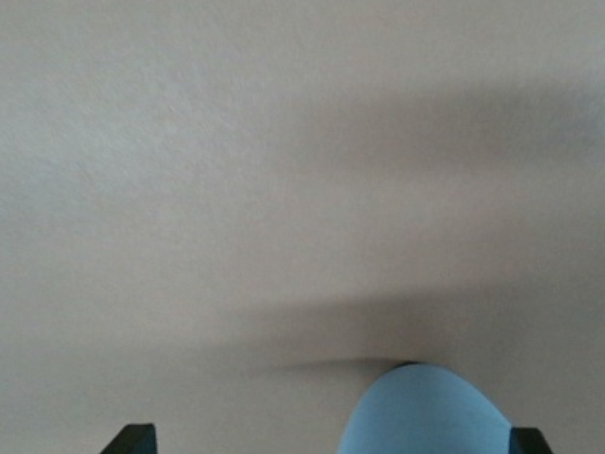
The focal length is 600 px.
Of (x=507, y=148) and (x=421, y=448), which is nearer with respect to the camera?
(x=421, y=448)

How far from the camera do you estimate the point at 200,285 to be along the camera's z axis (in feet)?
0.80

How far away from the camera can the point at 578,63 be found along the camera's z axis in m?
0.22

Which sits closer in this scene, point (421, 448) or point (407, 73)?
point (421, 448)

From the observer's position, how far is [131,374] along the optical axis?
0.825 ft

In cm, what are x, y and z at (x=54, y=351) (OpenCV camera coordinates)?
(-9.9, 5.1, 25.2)

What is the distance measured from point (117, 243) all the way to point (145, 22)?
8.5 centimetres

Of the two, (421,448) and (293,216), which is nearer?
(421,448)

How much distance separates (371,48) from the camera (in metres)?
0.22

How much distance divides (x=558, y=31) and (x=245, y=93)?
12.1 cm

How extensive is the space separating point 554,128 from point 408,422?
0.414ft

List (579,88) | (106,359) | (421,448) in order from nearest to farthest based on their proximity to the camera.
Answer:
(421,448), (579,88), (106,359)

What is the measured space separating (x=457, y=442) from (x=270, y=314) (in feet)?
0.33

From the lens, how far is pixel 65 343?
0.824ft

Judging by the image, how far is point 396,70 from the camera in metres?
0.23

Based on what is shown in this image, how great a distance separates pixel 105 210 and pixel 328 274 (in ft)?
0.30

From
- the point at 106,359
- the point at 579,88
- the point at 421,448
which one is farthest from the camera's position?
the point at 106,359

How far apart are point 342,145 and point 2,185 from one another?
13.2cm

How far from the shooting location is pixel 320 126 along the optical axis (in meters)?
0.23

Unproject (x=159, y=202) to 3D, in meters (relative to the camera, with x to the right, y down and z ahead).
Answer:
(-0.055, -0.009, 0.239)

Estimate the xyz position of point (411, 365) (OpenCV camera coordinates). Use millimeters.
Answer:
(45, 57, 240)

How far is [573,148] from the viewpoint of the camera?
224mm

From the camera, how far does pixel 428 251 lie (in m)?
0.23
